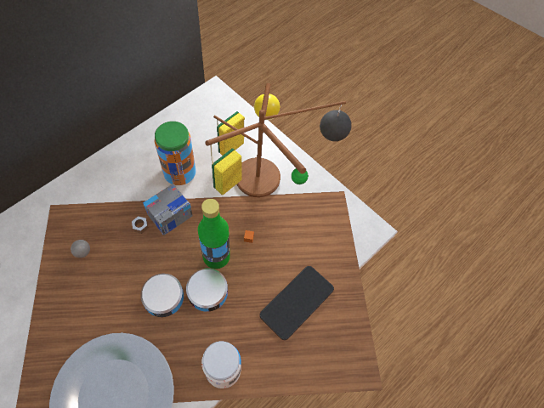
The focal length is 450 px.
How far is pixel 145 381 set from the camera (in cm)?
84.1

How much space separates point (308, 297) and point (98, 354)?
435 mm

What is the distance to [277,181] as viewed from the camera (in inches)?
41.89

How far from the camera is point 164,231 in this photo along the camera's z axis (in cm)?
98.0

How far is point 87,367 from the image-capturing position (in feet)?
2.763

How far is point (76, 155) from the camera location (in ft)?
3.780

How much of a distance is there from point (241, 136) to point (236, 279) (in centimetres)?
33.1

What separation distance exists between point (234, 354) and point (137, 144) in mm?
599

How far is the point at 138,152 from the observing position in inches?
43.20

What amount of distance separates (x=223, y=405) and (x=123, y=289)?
2.547ft

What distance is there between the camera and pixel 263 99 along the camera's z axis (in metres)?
0.913

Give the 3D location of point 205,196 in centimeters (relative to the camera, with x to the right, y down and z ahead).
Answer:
(-15.8, -1.7, 104.9)

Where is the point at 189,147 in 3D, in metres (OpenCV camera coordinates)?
(-0.179, -0.123, 0.965)

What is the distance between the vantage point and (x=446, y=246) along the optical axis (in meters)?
1.846

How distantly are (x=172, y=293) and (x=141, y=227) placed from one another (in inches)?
7.04

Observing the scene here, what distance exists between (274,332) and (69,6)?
0.768 m

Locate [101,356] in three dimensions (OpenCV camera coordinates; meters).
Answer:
(-0.333, 0.298, 0.853)

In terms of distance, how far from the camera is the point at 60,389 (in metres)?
0.815
